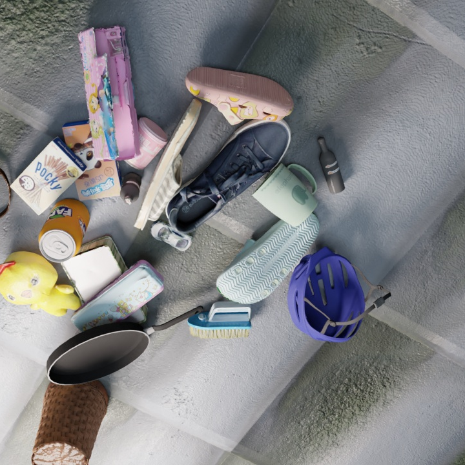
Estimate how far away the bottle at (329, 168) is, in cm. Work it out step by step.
Edge pixels: (320, 136), (338, 192)
Real size across the view ≈ 11.4 cm
Size in pixels = sqrt((338 - 320)^2 + (192 - 136)^2) = 59 px
Focal length ≈ 590 px
Depth = focal length * real size / size in pixels = 590 * 11.4 / 59 = 114.0 cm
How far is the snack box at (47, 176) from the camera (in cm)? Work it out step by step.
Edge pixels: (72, 151), (23, 201)
Real size across the view ≈ 13.4 cm
Size in pixels = sqrt((72 - 23)^2 + (201 - 151)^2) = 70 px
Depth = focal length * real size / size in pixels = 590 * 13.4 / 70 = 112.9 cm
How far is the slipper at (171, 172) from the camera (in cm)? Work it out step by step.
Edge pixels: (194, 98), (142, 229)
Real size across the view ≈ 26.0 cm
Size in pixels = sqrt((194 - 142)^2 + (229 - 98)^2) = 141 px
Depth = focal length * real size / size in pixels = 590 * 26.0 / 141 = 108.8 cm
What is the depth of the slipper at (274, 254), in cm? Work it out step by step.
Edge pixels: (312, 213), (231, 300)
Real size across the view ≈ 24.0 cm
Size in pixels = sqrt((312 - 231)^2 + (300 - 213)^2) = 119 px
Depth = focal length * real size / size in pixels = 590 * 24.0 / 119 = 119.0 cm
